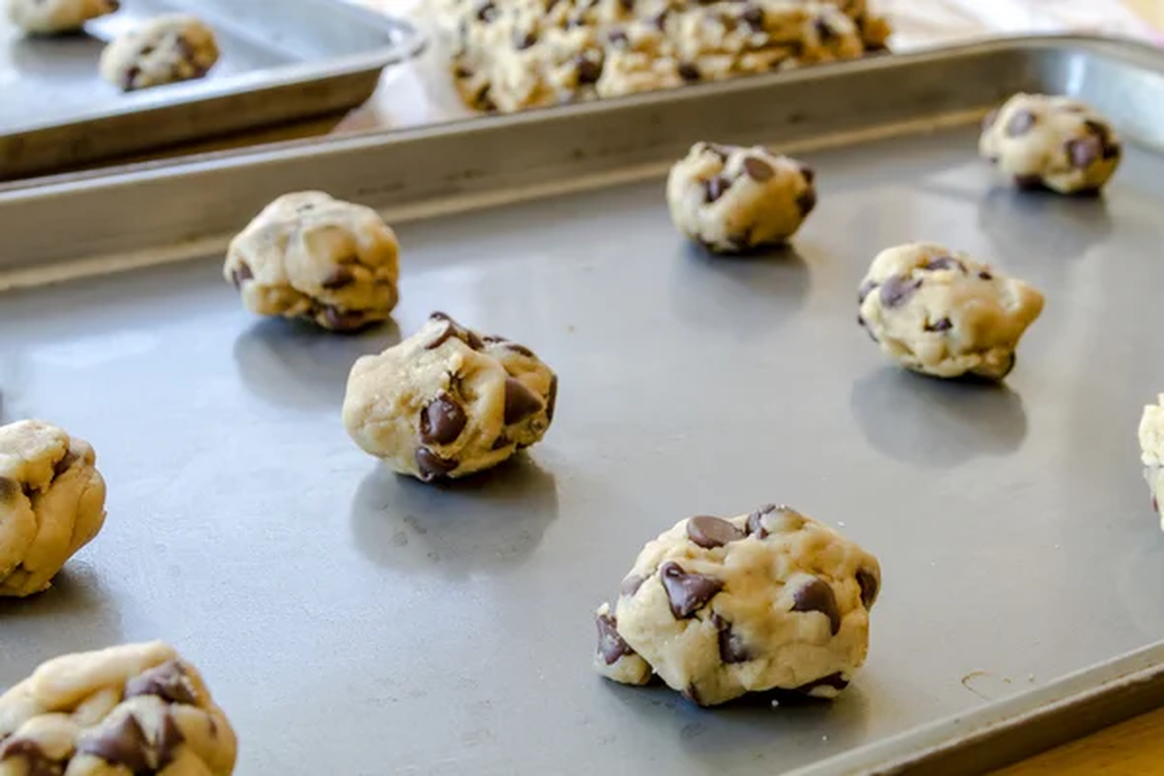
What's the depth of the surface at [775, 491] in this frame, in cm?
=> That's 42.7 cm.
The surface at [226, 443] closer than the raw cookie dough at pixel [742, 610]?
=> No
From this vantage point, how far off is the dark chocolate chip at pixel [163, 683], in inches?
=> That's 12.4 in.
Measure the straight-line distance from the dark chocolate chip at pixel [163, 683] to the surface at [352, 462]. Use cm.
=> They're about 12.4 cm apart.
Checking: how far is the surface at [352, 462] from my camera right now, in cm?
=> That's 43.4 cm.
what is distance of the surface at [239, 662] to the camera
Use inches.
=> 14.7 in or so.
